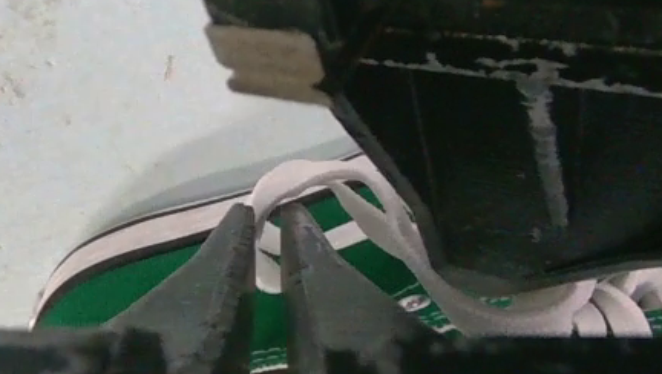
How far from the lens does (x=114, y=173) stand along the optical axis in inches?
7.98

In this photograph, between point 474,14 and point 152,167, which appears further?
point 152,167

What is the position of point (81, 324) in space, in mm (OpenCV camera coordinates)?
(-66, 36, 173)

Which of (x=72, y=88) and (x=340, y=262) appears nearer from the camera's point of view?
(x=340, y=262)

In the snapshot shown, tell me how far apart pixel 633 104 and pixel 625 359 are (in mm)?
45

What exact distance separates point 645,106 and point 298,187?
10.3 centimetres

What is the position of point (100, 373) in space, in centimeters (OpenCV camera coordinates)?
(-1.4, 1.1, 4.0)

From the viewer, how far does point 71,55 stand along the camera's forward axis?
0.624ft

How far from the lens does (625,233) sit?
0.094 metres

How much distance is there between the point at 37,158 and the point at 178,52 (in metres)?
0.055

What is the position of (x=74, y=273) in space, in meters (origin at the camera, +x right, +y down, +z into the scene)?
(-0.073, 0.025, 0.183)

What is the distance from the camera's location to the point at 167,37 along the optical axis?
19.5cm

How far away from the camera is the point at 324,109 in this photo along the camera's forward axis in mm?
210

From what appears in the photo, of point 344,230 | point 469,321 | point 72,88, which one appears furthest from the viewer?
point 72,88

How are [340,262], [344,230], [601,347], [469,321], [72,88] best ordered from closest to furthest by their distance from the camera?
[601,347]
[340,262]
[469,321]
[344,230]
[72,88]

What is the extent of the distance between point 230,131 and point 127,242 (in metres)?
0.047

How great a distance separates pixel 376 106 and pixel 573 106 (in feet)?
0.071

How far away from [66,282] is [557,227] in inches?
5.38

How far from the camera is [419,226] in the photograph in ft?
0.372

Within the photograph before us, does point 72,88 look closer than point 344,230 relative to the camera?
No

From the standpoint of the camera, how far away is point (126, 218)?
20.7 cm

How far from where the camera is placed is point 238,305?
4.23 inches

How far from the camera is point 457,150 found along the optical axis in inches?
3.57
